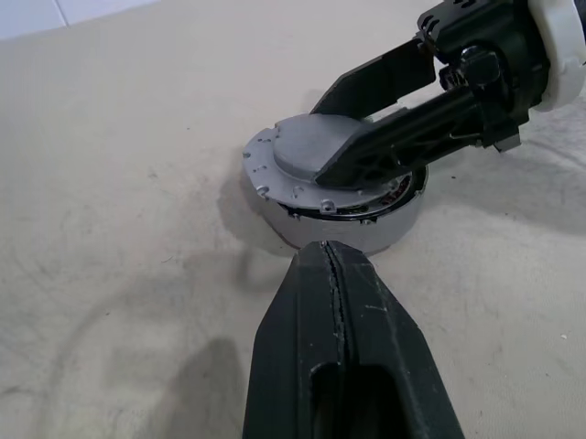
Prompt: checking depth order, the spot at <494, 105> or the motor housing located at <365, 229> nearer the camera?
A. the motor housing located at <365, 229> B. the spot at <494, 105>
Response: B.

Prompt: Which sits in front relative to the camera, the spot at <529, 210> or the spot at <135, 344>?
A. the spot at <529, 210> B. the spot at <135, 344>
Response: B.

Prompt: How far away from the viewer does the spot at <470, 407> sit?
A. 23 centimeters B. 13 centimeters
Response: B.

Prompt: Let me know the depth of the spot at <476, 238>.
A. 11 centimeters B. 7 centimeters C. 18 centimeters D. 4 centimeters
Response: C.

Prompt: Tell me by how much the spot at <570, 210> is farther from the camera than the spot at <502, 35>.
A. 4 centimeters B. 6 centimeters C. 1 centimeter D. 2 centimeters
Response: B.

